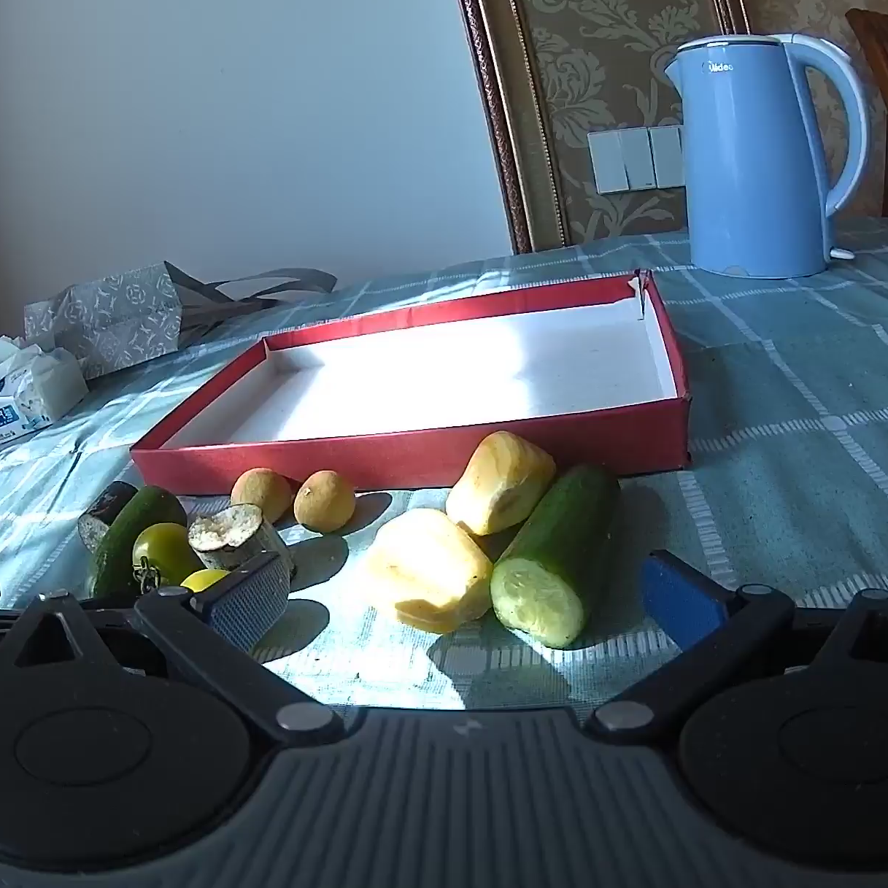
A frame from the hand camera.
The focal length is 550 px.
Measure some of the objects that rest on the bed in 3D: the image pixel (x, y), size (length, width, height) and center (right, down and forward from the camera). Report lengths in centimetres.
green cucumber: [546, 585]; [6.1, 3.1, 3.0]; [4.4, 3.7, 17.7] cm

